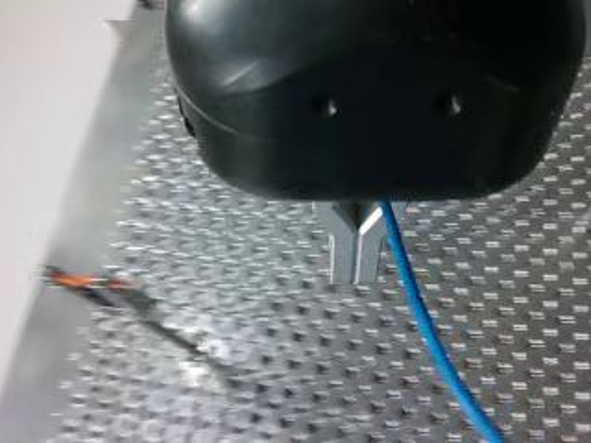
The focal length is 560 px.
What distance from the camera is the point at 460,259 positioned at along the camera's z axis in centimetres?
41.3

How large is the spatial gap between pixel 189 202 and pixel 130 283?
3.17 inches

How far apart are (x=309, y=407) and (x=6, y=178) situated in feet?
1.135

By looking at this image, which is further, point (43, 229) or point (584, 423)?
point (43, 229)

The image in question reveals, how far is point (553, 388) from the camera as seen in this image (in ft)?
1.207

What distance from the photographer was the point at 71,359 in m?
0.426

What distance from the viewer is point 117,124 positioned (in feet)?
1.662

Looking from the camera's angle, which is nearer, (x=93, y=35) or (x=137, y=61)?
(x=137, y=61)

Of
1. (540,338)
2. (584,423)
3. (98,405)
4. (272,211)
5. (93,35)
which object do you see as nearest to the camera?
(584,423)

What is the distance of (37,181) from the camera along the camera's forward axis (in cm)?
51.2

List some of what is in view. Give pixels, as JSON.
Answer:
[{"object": "blue cable", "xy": [425, 323]}]

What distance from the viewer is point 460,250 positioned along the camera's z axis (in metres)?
0.416

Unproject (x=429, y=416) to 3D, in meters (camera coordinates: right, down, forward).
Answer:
(0.089, 0.130, 0.371)

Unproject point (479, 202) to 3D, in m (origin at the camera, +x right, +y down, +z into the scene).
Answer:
(0.142, -0.015, 0.431)

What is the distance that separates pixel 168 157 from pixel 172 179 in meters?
0.022

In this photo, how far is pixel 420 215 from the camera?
43.3 cm

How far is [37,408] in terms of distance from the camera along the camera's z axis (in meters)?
0.413

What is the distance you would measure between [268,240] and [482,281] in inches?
6.48
